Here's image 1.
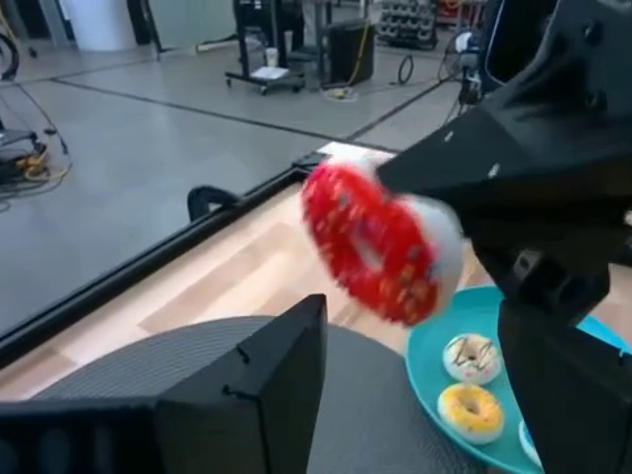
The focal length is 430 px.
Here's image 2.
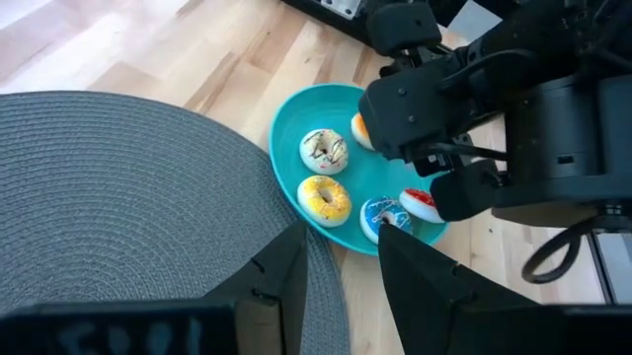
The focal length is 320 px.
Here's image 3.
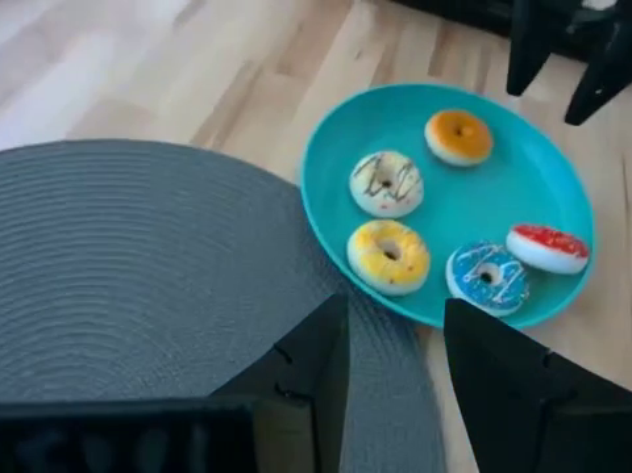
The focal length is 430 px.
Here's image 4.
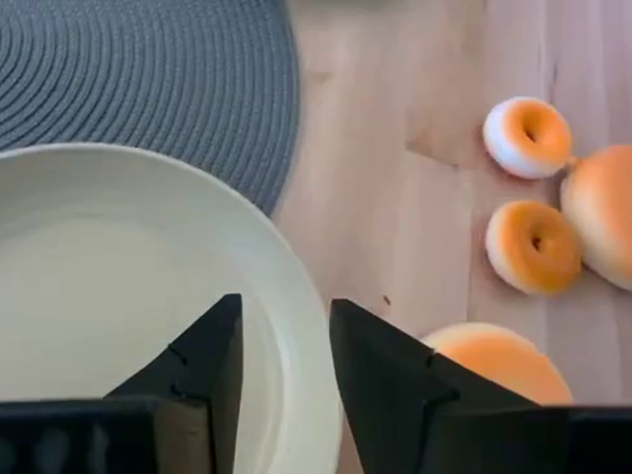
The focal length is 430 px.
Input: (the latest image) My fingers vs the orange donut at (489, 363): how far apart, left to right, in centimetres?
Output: right: 9.4 cm
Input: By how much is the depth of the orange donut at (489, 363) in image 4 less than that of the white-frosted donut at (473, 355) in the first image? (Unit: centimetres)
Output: 17.3 cm
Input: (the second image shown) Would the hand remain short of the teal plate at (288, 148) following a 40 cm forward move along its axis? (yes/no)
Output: no
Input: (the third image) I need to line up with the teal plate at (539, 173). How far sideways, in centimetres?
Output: right: 12.1 cm
